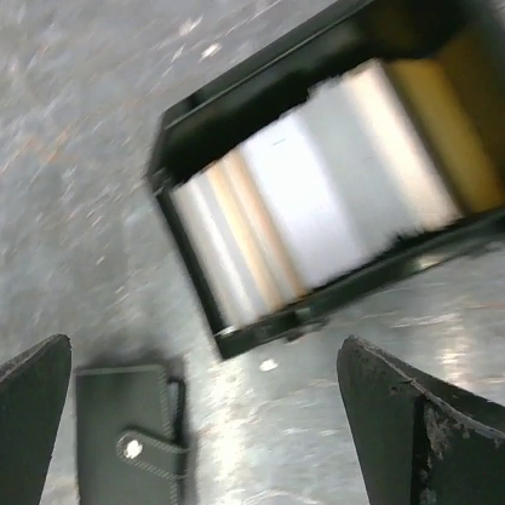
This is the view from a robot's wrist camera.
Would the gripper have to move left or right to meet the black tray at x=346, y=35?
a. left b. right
b.
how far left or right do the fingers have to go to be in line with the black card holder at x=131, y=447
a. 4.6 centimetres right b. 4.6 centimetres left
b.
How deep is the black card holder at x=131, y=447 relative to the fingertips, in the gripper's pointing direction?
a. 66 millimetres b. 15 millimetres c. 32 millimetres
c.
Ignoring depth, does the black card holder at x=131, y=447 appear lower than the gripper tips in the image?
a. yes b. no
a.
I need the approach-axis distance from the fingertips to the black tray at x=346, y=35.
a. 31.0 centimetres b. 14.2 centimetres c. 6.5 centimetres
b.
